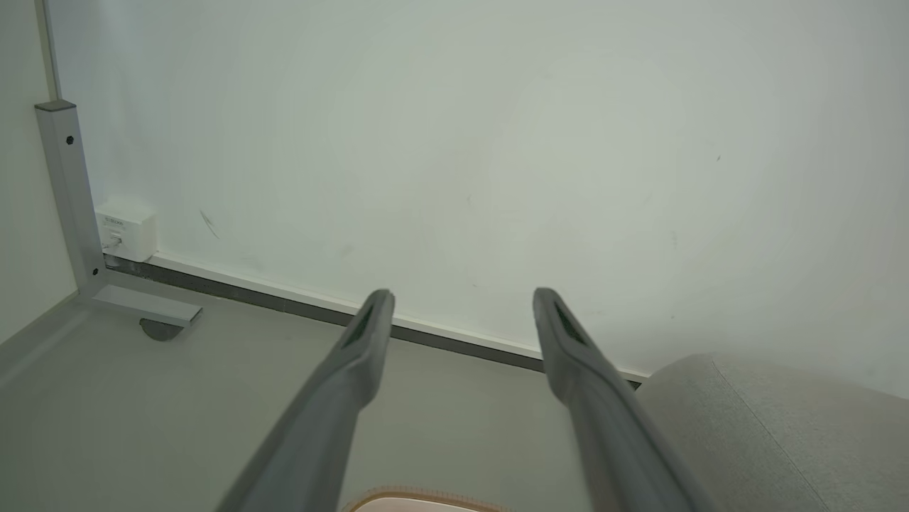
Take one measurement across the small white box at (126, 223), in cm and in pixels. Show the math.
True size ≈ 11.7 cm
Edges: (126, 197), (126, 259)
Apparent size = 259 − 197 = 62 px
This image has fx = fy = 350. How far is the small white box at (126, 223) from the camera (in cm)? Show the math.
Depth = focal length × true size / apparent size = 350 × 11.7 / 62 = 66.0 cm
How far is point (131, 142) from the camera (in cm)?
57.4
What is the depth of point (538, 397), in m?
0.811
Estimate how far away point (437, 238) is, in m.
0.687
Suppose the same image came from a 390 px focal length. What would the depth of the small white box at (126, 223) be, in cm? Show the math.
Depth = focal length × true size / apparent size = 390 × 11.7 / 62 = 73.6 cm
